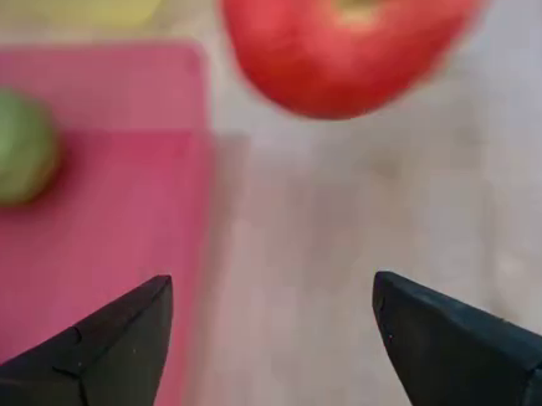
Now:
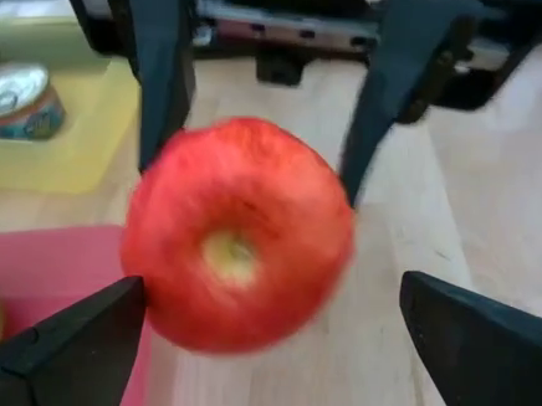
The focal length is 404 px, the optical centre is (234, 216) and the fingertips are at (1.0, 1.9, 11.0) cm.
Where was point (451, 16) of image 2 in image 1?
out of view
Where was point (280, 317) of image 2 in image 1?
[391, 75]
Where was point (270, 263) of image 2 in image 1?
[400, 5]
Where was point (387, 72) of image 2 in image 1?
out of view
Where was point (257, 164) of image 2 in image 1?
out of view
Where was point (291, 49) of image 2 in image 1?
out of view
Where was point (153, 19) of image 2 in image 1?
out of view
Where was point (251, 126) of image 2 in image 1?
out of view
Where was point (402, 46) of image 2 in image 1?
out of view
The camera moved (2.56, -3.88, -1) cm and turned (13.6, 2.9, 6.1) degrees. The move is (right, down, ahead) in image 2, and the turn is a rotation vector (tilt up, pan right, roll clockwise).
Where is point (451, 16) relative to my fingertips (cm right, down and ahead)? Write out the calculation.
Match in image 1: out of view, so can't triangulate
Depth ~ 12.1 cm
Right of the camera = (x - centre x) * depth / focal length = (451 - 234) * 12.1 / 404 = 6.5 cm
Down from the camera = (y - centre y) * depth / focal length = (16 - 216) * 12.1 / 404 = -6.0 cm
Offset = (right, down, depth) - fingertips = (6.5, -6.0, 12.1) - (1.0, 1.9, 11.0) = (5.5, -7.9, 1.1) cm
Between the fingers? no
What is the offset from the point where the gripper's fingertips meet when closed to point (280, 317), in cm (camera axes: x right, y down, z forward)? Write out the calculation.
Match in image 1: (391, 75)
Lens distortion: small
Without the rotation = (391, 75) rotated by (-13.6, -2.9, -6.1) degrees = (350, 164)
Parallax in y = 164 - 317 = -153 px
Pixels from centre = 164 - 216 = -52 px
Depth = (focal length * move down - pixels from centre * move ahead) / parallax = (404 * (-3.88) - (-52) * (-1)) / (-153) = (-1567.52 - 52) / (-153) = -1619.52 / (-153) = 10.6 cm
Right of the camera = (x - centre x) * depth / focal length = (280 - 234) * 10.6 / 404 = 1.2 cm
Down from the camera = (y - centre y) * depth / focal length = (317 - 216) * 10.6 / 404 = 2.6 cm
Offset = (right, down, depth) - fingertips = (1.2, 2.6, 10.6) - (1.0, 1.9, 11.0) = (0.2, 0.7, -0.4) cm
Between the fingers? yes
